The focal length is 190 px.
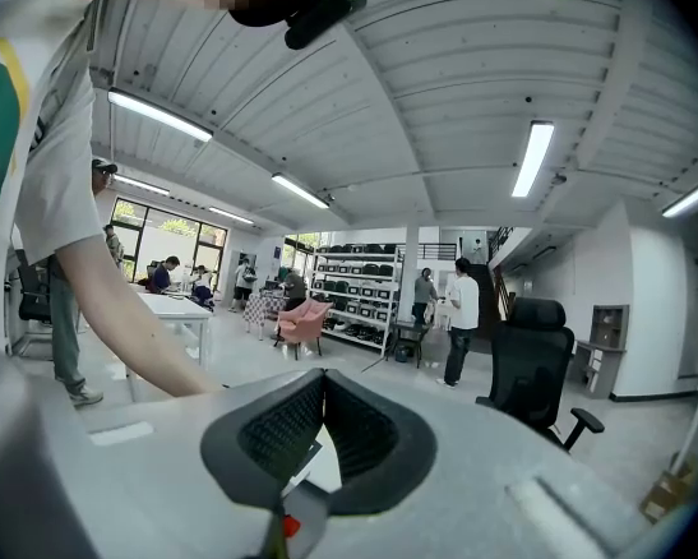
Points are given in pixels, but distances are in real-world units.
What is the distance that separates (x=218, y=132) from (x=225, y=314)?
3842mm

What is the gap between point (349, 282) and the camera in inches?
152.03

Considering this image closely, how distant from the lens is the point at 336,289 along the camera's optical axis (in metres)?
3.882

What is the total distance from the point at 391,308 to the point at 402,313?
484 millimetres

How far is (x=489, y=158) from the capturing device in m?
1.850

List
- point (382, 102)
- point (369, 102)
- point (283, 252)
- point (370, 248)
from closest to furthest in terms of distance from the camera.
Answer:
point (382, 102) → point (369, 102) → point (370, 248) → point (283, 252)

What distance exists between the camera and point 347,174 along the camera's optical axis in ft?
8.876

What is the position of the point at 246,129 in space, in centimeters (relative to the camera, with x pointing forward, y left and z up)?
(176.8, 118.3, 181.5)

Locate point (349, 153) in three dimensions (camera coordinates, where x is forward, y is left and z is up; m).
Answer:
(2.234, -0.028, 1.619)

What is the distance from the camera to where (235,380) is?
176.4cm

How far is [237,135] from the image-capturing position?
73.18 inches

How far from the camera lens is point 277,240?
5.243 m

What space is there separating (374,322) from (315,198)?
2.280m

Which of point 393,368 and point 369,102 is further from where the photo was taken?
point 393,368

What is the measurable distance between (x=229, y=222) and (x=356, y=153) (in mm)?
4186

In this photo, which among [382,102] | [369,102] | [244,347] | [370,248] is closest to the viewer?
[382,102]

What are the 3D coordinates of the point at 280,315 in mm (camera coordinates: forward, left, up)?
(2831, 1056, -567)

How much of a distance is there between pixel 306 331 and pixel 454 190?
307.6 cm

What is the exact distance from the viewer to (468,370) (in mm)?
2768

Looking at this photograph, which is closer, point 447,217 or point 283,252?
point 447,217

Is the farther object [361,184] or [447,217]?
[447,217]

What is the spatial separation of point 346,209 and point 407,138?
2415 mm

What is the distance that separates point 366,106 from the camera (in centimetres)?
148.3
